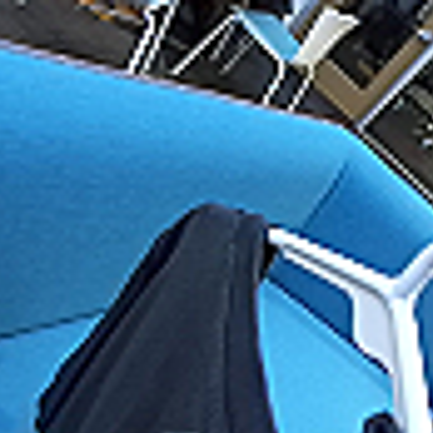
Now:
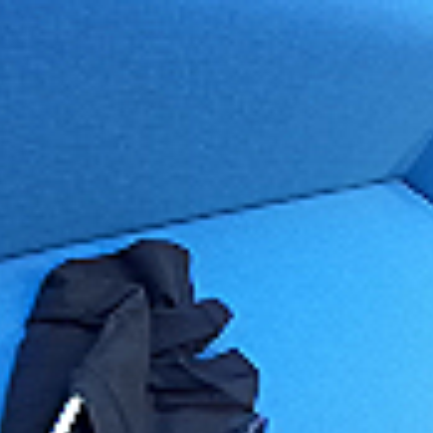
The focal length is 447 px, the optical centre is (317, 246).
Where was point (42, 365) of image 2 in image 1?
out of view
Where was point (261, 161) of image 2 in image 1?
[105, 274]
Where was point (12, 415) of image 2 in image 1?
out of view
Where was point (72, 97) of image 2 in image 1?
out of view
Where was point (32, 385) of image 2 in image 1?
out of view
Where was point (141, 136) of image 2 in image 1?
out of view
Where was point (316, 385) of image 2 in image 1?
out of view
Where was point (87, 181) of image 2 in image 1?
out of view
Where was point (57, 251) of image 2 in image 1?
out of view
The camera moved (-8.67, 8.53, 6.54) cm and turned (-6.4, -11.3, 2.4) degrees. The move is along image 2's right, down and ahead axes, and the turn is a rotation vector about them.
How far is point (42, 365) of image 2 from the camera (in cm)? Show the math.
Same point in image 1: out of view, so can't triangulate
Estimated depth ≈ 37.5 cm
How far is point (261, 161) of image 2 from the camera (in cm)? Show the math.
Same point in image 1: (105, 274)
Lens distortion: small
Without the rotation = (105, 274) rotated by (6.4, 11.3, -2.4) degrees = (205, 230)
Disparity in y = 230 − 161 = 69 px
Pixels from centre = 230 − 246 = -16 px
Depth = (focal length × move down − pixels from centre × move ahead) / disparity = (447 × 8.53 − (-16) × 6.54) / 69 = (3812.91 − (-104.64)) / 69 = 3917.55 / 69 = 56.8 cm
